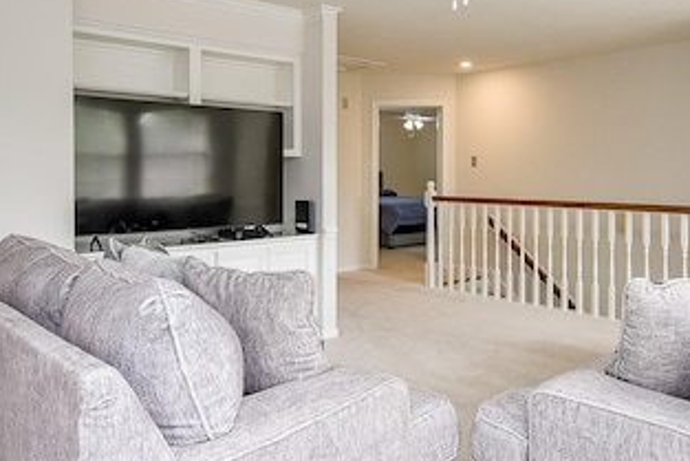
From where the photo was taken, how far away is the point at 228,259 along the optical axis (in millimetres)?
4252

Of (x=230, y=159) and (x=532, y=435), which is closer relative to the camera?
(x=532, y=435)

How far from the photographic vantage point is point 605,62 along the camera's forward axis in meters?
5.98

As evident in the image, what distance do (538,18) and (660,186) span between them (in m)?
2.09

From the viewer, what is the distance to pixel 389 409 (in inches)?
71.2

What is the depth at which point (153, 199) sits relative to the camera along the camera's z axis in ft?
13.5

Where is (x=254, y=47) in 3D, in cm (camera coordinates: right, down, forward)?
(-59, -126, 459)

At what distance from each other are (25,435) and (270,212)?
9.89 ft

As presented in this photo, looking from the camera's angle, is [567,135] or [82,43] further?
[567,135]

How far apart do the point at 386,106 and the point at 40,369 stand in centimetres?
623

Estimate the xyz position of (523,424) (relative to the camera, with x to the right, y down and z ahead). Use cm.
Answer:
(51, 54, 183)

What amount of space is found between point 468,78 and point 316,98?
334 cm

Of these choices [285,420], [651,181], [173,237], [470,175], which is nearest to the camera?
[285,420]

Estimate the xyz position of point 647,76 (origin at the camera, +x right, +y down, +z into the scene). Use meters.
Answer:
(2.77, -1.42, 5.62)

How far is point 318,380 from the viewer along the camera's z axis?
189 cm

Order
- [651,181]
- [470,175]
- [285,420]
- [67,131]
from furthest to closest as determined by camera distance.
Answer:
[470,175]
[651,181]
[67,131]
[285,420]

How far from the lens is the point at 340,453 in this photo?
1.71 m

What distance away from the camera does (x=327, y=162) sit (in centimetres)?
465

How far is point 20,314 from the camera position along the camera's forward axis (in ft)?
6.65

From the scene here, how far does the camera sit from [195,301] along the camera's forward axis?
5.47ft

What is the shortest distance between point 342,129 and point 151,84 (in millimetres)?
3335

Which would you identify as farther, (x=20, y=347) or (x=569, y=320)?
(x=569, y=320)

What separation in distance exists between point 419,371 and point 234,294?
208cm
